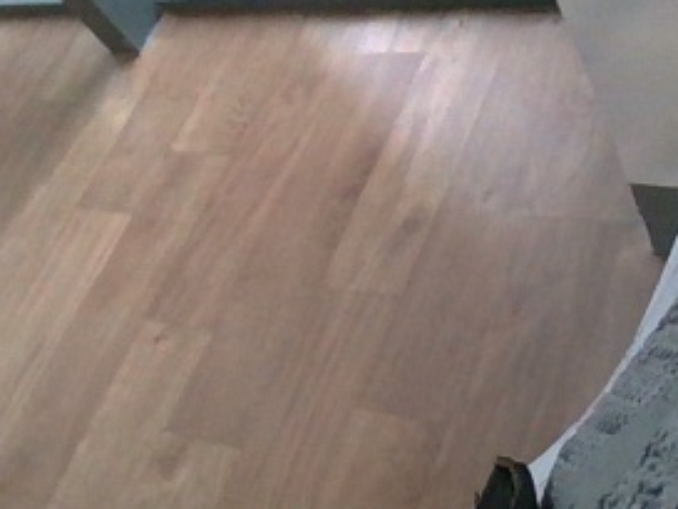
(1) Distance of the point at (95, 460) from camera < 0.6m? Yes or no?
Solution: no
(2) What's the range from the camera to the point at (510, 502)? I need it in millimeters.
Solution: Approximately 88mm.
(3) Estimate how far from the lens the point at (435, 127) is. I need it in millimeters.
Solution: It's roughly 1078mm from the lens.
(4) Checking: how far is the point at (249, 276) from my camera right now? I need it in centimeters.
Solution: That's 108.0cm.
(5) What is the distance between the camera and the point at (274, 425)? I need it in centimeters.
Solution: Its depth is about 94.4cm.
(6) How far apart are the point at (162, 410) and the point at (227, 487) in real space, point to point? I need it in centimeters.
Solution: Around 13.6cm, point to point.
